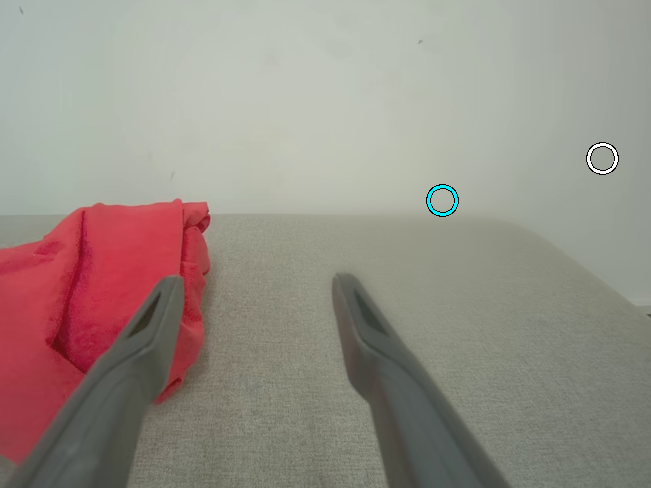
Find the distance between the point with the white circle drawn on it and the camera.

About 0.694 meters.

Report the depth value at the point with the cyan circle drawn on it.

About 0.689 meters.

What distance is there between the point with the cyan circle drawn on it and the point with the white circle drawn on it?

About 0.270 meters.

